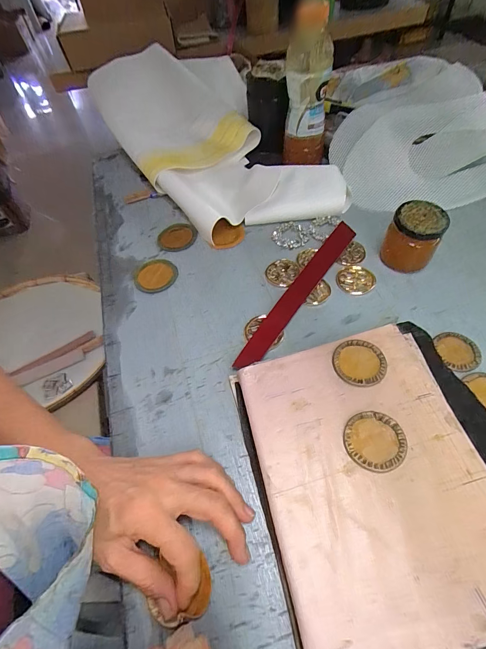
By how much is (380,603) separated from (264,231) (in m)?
0.42

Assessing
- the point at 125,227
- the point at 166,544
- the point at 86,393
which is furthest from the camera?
the point at 86,393

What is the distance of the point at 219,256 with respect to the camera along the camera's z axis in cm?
46.4

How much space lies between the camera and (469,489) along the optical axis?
9.58 inches

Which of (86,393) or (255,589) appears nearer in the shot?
(255,589)

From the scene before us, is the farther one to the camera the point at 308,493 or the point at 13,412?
the point at 13,412

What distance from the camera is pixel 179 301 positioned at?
1.398 feet

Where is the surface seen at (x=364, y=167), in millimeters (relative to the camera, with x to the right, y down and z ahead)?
(188, -242, 506)

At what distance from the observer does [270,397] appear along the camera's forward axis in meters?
0.30

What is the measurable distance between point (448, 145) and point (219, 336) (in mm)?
469

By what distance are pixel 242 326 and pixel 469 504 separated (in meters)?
0.26

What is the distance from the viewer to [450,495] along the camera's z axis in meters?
0.24

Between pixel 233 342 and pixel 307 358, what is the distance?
9.7 centimetres

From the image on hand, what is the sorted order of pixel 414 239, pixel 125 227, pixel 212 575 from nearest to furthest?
pixel 212 575
pixel 414 239
pixel 125 227

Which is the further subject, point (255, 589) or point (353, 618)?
point (255, 589)

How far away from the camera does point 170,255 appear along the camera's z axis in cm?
47.1

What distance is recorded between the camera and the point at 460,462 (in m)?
0.25

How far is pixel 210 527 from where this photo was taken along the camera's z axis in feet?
0.92

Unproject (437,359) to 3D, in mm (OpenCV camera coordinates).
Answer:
(183, 33, 308)

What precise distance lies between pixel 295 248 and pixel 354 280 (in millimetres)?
94

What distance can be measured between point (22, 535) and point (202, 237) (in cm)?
39.2

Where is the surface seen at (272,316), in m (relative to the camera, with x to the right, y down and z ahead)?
(0.036, -0.009, 0.394)

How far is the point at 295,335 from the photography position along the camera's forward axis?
0.38 meters
